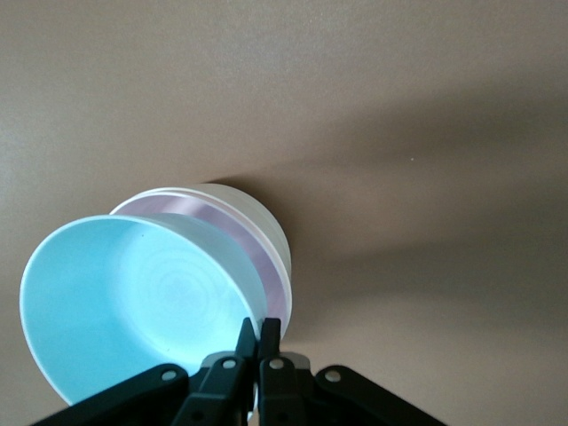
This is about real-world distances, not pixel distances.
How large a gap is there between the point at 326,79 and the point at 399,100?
0.040m

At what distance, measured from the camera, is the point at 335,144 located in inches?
7.61

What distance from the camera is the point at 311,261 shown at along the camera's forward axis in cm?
22.4

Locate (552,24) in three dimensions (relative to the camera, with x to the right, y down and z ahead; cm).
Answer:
(11.7, -8.4, 15.1)

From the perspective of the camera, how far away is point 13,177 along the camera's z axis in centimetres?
26.3

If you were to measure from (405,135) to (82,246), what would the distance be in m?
0.176

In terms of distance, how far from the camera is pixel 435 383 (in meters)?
0.234

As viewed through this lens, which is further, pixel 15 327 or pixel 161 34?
pixel 15 327

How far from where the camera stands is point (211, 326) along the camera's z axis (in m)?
0.202

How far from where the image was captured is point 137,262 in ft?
0.648

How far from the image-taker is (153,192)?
0.203 m

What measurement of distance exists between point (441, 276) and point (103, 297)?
0.648ft

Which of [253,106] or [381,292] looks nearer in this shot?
[253,106]

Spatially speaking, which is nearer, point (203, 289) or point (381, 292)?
point (203, 289)

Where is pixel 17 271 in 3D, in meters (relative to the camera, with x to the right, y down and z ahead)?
(-0.238, 0.050, 0.301)

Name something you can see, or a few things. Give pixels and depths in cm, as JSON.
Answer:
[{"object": "pink bowl", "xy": [260, 247], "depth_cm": 18.1}, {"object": "blue bowl", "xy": [133, 303], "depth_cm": 20.2}, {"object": "off-white bowl", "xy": [253, 212], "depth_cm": 19.7}]

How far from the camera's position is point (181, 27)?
0.191 meters

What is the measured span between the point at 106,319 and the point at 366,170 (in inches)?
6.70
